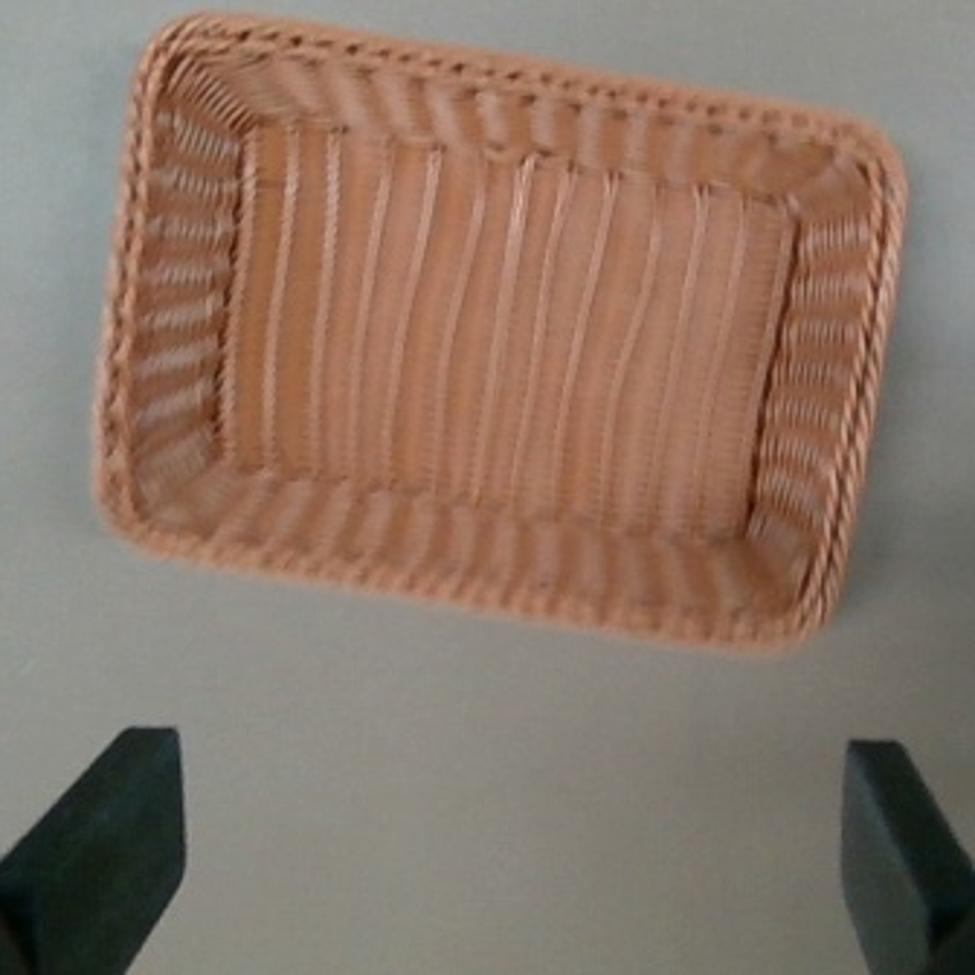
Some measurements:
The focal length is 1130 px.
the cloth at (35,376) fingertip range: Not in this picture
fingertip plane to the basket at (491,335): 40 centimeters
